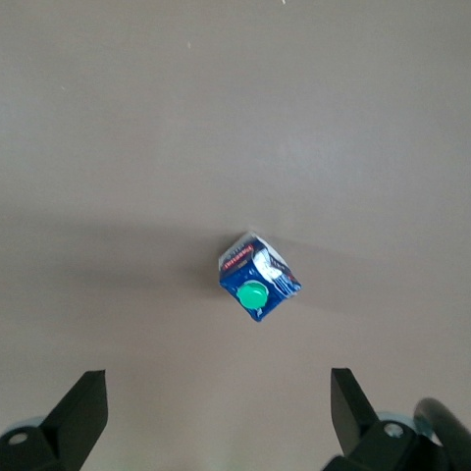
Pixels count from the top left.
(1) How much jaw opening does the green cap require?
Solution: 3.3 cm.
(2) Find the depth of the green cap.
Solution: 40.6 cm.
